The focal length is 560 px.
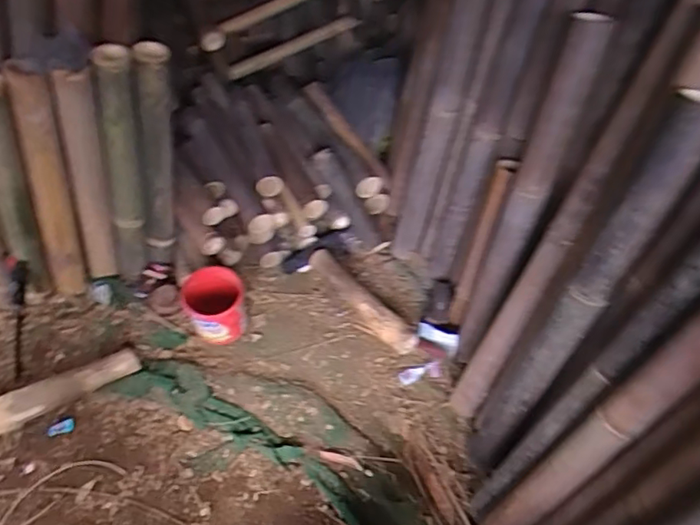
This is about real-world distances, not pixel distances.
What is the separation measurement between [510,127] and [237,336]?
2.667ft

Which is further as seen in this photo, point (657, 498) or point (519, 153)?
point (519, 153)

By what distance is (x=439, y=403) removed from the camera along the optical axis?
1.29 m

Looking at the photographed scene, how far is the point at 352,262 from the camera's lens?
161.4cm

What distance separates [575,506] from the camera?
0.86 meters

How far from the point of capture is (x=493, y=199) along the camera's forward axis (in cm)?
128.5

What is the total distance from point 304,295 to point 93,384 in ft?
1.82

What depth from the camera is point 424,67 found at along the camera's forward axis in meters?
1.38

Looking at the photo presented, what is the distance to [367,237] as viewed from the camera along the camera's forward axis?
65.57 inches

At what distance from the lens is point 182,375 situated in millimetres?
1333

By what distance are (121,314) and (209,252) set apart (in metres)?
0.28

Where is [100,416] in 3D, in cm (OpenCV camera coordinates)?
(-57.3, 35.5, 127.8)

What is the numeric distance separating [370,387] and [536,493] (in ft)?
1.64

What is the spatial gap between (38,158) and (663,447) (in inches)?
49.55

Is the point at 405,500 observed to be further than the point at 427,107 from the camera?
No

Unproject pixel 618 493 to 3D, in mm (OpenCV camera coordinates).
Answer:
(389, 336, 785)

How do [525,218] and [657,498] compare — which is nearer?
[657,498]

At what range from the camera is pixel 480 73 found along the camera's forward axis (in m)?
1.25

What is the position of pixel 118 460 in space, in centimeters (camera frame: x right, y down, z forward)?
(-50.4, 43.1, 120.2)

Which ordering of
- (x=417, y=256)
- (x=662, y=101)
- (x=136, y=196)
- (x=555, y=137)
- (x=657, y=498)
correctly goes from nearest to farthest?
1. (x=657, y=498)
2. (x=662, y=101)
3. (x=555, y=137)
4. (x=136, y=196)
5. (x=417, y=256)

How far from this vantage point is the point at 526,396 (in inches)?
40.58

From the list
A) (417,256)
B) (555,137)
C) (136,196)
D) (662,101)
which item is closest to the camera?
(662,101)

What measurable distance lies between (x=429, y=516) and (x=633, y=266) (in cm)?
65.8
